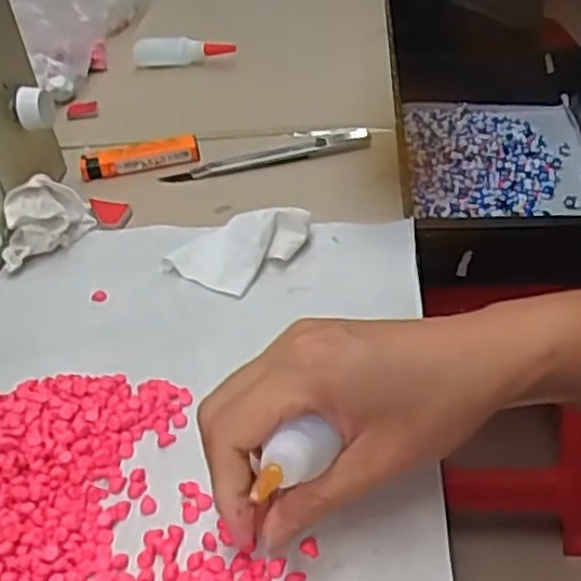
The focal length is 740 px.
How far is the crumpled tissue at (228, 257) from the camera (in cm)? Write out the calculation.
Endpoints: (191, 280), (310, 212)
Physical size ~ 7.7 cm
Size in pixels = sqrt((310 - 191)**2 + (280 - 212)**2) = 137 px
Distance from the camera = focal length * physical size / size in pixels = 740 * 7.7 / 137 = 41.6 cm
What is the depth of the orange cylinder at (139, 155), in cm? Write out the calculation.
Endpoints: (80, 168), (199, 147)
Physical size ~ 8.4 cm
Size in pixels = sqrt((199 - 80)**2 + (168 - 147)**2) = 121 px
Distance from the camera = focal length * physical size / size in pixels = 740 * 8.4 / 121 = 51.4 cm
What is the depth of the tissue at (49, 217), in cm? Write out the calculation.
Endpoints: (2, 254), (91, 210)
Physical size ~ 5.9 cm
Size in pixels = sqrt((91 - 2)**2 + (254 - 210)**2) = 99 px
Distance from the camera = focal length * physical size / size in pixels = 740 * 5.9 / 99 = 44.1 cm
